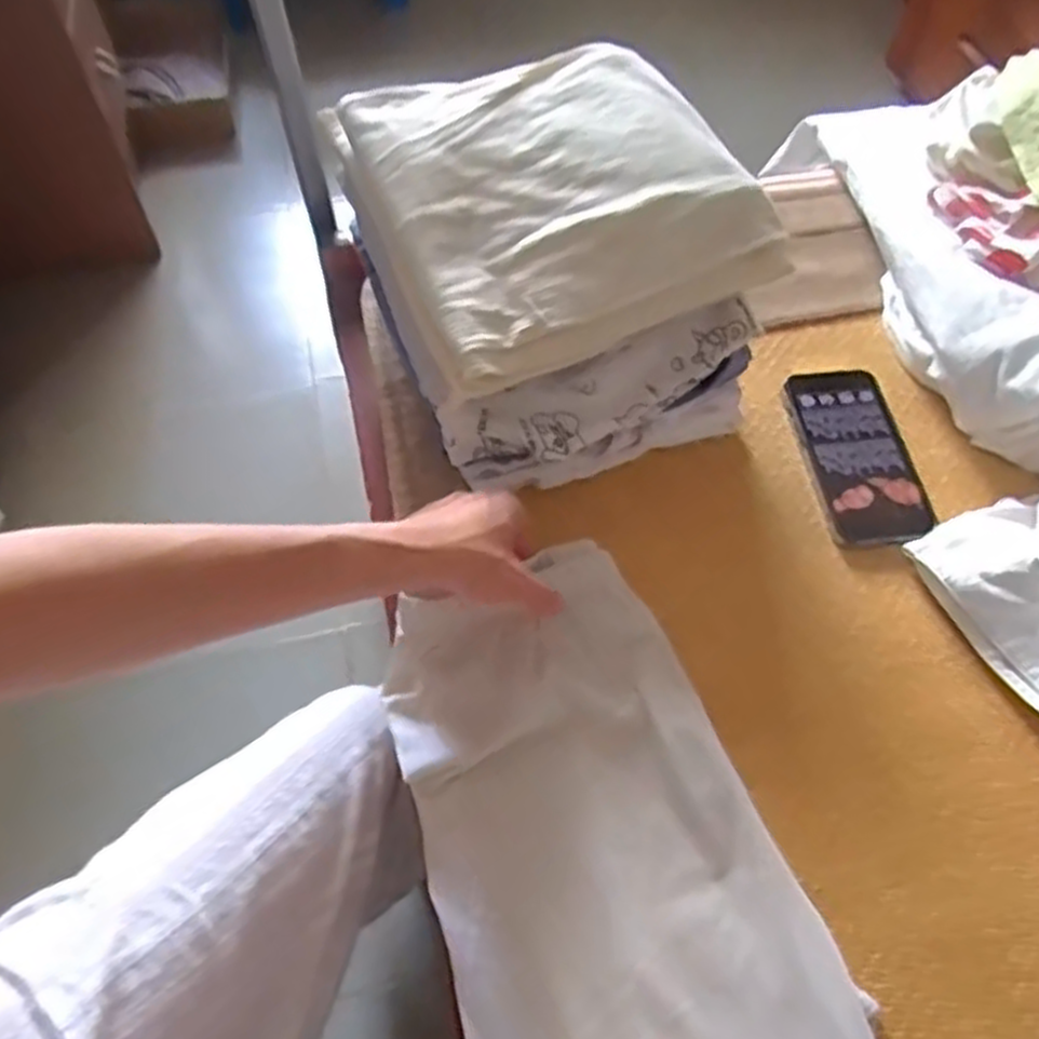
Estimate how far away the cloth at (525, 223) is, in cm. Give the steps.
Edge pixels: (396, 324), (762, 187)
True size across the view ≈ 25.0 cm
Size in the image = √((762 - 396)² + (324 - 187)²) = 391 px
Focal length ≈ 840 px
Distance from the camera = focal length · true size / size in the image = 840 · 25.0 / 391 = 53.7 cm
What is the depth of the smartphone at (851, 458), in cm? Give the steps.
Edge pixels: (821, 373), (892, 543)
True size across the view ≈ 13.6 cm
Size in the image = √((892 - 821)² + (543 - 373)²) = 184 px
Distance from the camera = focal length · true size / size in the image = 840 · 13.6 / 184 = 62.1 cm
